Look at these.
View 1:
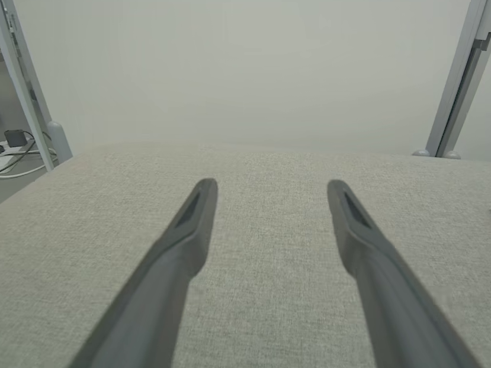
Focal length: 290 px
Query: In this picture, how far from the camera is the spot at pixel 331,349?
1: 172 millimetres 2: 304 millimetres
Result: 1
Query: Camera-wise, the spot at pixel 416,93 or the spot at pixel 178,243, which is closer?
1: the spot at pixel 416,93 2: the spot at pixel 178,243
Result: 2
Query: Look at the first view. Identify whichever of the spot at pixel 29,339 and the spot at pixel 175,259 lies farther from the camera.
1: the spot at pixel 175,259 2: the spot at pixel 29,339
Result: 2
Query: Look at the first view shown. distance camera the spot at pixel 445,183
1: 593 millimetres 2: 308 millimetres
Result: 2
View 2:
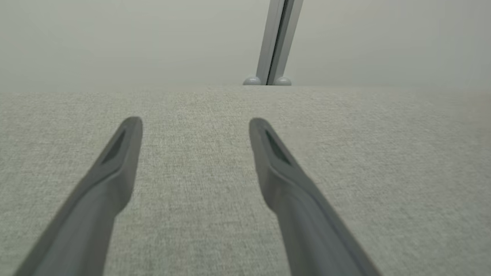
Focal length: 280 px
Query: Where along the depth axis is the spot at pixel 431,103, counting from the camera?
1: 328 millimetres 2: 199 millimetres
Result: 1
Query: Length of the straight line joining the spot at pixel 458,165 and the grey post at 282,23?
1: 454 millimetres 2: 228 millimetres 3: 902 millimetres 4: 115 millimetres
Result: 1
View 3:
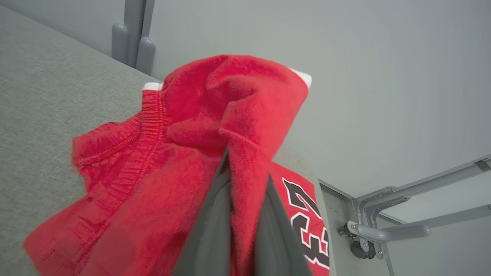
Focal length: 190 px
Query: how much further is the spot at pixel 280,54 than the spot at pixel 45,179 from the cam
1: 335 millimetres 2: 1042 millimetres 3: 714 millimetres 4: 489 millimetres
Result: 1
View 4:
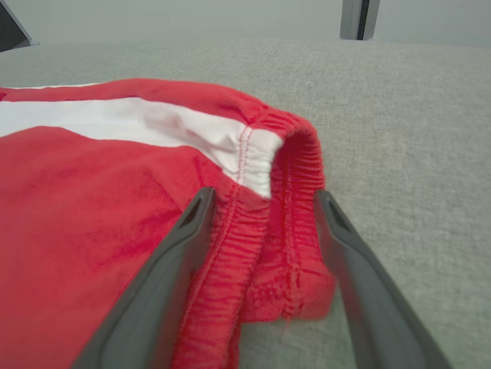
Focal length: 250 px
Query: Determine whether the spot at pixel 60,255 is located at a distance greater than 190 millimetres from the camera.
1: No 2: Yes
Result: 1
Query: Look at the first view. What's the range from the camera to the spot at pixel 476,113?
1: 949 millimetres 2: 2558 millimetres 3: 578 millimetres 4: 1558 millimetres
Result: 3
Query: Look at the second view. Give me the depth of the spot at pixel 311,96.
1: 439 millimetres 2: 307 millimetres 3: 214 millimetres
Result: 2
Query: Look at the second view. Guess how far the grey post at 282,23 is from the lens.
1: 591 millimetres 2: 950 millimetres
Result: 1
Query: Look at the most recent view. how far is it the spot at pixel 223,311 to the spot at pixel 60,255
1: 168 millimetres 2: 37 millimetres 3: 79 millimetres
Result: 3
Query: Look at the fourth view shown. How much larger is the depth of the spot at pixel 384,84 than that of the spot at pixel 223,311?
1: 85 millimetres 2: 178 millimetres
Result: 1
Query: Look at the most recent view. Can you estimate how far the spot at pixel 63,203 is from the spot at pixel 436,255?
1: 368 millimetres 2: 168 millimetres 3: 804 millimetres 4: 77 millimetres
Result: 2
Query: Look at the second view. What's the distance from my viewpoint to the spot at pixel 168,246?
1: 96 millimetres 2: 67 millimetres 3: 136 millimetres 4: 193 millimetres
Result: 3
